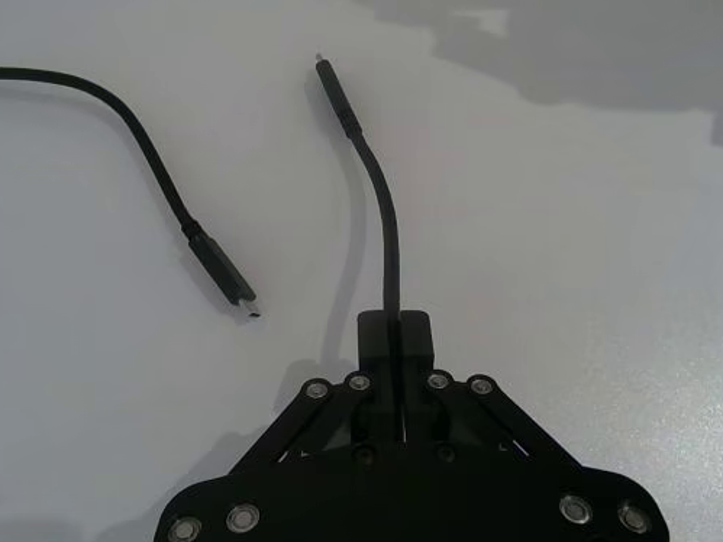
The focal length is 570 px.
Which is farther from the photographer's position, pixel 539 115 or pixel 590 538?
pixel 539 115

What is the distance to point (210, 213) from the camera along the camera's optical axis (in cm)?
21.5

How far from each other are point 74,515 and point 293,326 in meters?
0.085

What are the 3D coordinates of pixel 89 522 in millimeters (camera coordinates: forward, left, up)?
(166, 79, -73)

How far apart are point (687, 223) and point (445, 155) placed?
100 millimetres

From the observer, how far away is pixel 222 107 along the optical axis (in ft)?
0.783

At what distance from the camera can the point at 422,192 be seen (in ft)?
0.740

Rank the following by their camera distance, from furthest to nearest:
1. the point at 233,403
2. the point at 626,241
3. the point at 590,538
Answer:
1. the point at 626,241
2. the point at 233,403
3. the point at 590,538

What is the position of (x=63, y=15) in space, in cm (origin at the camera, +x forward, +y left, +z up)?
(25.6, 13.4, 11.5)

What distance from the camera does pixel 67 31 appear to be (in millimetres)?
252

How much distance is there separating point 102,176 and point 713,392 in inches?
9.36

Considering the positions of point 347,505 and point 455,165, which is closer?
point 347,505

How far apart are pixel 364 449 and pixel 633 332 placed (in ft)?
0.437

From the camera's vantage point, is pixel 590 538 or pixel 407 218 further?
pixel 407 218

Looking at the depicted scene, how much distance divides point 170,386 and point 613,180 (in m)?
0.186

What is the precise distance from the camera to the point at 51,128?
228 mm

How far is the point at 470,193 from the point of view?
226mm

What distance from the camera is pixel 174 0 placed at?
0.872 feet

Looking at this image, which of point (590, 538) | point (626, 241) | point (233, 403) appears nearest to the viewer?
point (590, 538)

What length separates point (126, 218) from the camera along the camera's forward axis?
21.2cm

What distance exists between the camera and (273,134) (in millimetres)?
234

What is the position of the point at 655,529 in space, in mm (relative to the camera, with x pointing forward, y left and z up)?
(98, -51, -45)

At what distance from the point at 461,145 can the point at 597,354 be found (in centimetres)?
9.9
